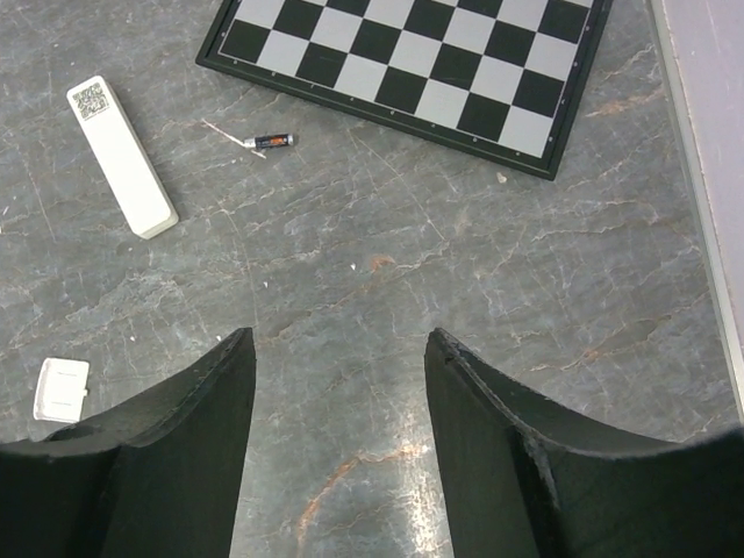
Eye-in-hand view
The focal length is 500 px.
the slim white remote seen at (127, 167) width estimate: 3.7cm.
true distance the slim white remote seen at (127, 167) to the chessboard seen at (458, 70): 28.6cm.
